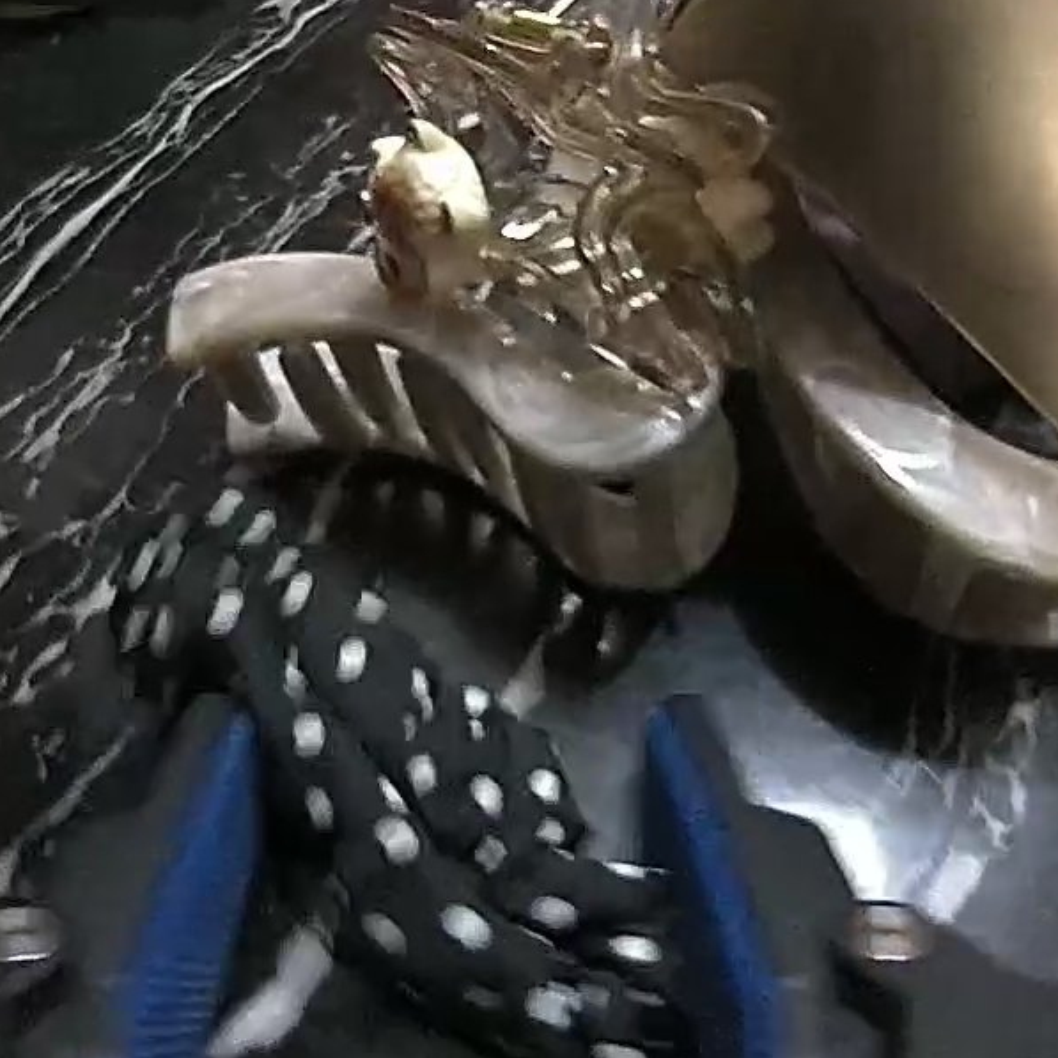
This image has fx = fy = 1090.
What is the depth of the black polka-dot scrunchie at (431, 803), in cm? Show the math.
Real span ≈ 2.8 cm
Edges: (337, 883), (533, 727)
Apparent span = √((533 - 337)² + (883 - 727)²) = 251 px
Distance = focal length · real span / apparent span = 1090 · 2.8 / 251 = 12.2 cm
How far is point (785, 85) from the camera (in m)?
0.10
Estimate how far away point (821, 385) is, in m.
0.12
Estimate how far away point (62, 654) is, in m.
0.15
